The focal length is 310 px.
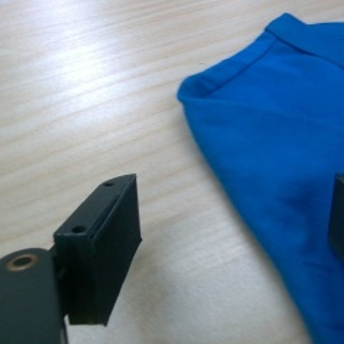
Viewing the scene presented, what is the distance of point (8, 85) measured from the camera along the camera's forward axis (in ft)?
0.555

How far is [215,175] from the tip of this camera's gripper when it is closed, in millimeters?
14

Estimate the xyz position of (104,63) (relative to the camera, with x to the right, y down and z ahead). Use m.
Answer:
(-0.035, -0.057, 0.170)

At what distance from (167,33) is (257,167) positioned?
0.106m

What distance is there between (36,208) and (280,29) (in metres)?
0.144

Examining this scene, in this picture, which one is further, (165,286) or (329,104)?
(329,104)

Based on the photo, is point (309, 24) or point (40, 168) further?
point (309, 24)

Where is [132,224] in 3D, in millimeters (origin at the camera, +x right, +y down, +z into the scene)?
(-11, 15, 91)

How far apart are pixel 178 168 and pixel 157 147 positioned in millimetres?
15

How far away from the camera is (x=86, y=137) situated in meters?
0.143

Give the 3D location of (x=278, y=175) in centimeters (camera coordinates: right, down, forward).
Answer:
(3.7, 0.1, 10.4)

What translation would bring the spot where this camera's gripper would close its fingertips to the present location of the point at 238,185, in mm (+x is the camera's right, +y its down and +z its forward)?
(1, -2, 3)

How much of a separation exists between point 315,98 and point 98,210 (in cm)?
10.9

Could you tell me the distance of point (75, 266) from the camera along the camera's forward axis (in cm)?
6.8

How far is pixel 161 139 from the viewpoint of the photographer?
13.7cm

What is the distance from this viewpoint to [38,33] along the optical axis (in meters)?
0.192

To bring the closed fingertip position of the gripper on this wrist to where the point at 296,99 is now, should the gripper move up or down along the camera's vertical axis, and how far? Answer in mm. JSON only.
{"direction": "up", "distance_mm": 40}

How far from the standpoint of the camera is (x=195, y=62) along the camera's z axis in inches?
6.39

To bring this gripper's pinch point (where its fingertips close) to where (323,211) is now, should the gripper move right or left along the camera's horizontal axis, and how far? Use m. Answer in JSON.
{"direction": "right", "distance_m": 0.022}

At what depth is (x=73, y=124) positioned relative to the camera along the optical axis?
0.488ft

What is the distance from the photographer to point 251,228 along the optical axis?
4.23 inches

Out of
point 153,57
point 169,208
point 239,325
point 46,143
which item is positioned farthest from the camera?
point 153,57

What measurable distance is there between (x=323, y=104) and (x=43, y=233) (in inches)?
4.95

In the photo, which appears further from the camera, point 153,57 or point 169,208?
point 153,57

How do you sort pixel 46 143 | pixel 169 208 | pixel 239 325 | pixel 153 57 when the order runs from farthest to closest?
pixel 153 57 → pixel 46 143 → pixel 169 208 → pixel 239 325

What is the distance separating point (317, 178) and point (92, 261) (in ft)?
0.230

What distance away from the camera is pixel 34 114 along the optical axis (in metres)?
0.155
